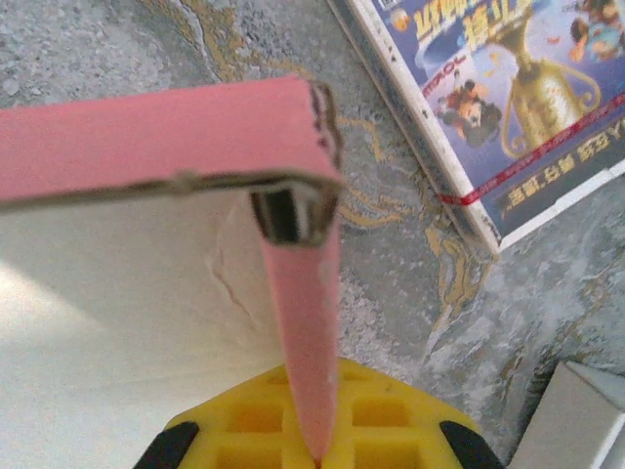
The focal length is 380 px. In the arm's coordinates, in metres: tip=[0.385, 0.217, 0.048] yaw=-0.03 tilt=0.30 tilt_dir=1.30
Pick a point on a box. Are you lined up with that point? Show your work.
Box: at (506, 107)
Spot straight below the gripper: (310, 331)
Gap right in the picture ~ 0.050 m
Gap up in the picture ~ 0.066 m
Picture right, in the arm's axes = (cos(yaw), sin(yaw)) = (cos(-0.03), sin(-0.03)) = (1.000, -0.030)
Picture up, in the arm's axes = (-sin(yaw), cos(yaw)) = (0.030, 1.000)
Move = gap right * picture right + gap up * picture up = 0.050 * (1.000, -0.030) + 0.066 * (0.030, 1.000) = (0.052, 0.065) m
Target = tip + move = (0.385, 0.217) + (0.052, 0.065) = (0.437, 0.282) m
Distance to move = sqrt(0.052**2 + 0.065**2) = 0.083 m
Lined up (within 0.02 m)? 0.083 >= 0.02, so no
